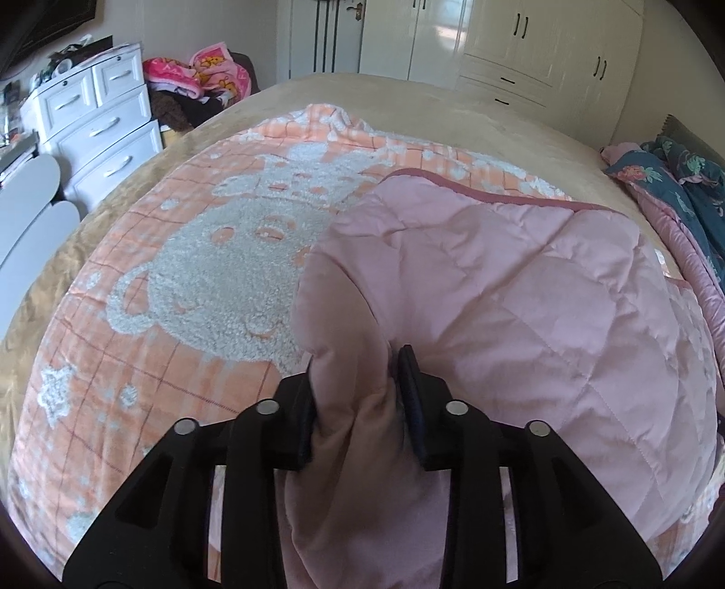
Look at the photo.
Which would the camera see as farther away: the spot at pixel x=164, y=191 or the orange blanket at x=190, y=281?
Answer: The spot at pixel x=164, y=191.
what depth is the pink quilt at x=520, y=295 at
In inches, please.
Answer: Around 5.3in.
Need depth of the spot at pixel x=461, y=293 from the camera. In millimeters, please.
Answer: Around 139mm.
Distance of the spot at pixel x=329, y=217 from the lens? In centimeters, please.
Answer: Around 29.0cm.
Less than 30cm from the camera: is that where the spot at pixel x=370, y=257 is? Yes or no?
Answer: Yes.
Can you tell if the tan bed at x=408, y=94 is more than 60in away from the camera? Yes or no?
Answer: No.
